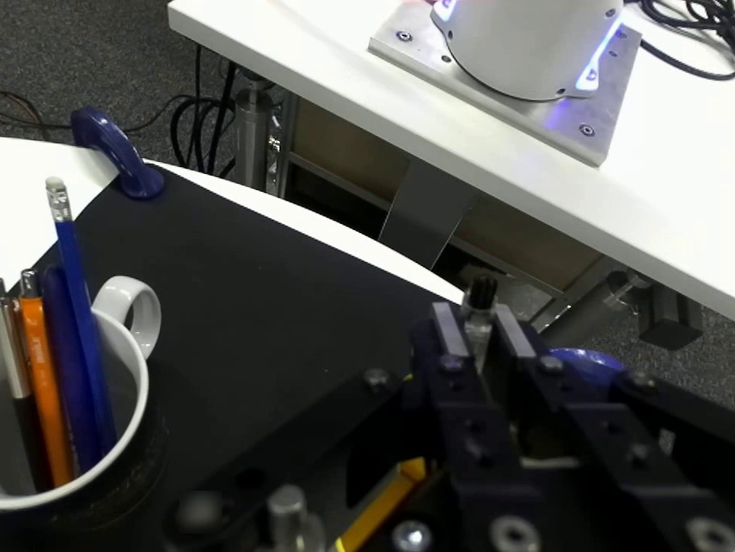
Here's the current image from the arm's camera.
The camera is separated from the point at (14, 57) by 138.4 cm.
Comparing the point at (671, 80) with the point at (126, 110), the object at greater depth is the point at (126, 110).
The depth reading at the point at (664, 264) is 46.1 cm.
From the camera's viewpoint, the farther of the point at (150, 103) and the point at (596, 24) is the point at (150, 103).
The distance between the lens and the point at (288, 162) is 85.1 cm.
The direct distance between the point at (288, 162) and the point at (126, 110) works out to 76.5 cm.
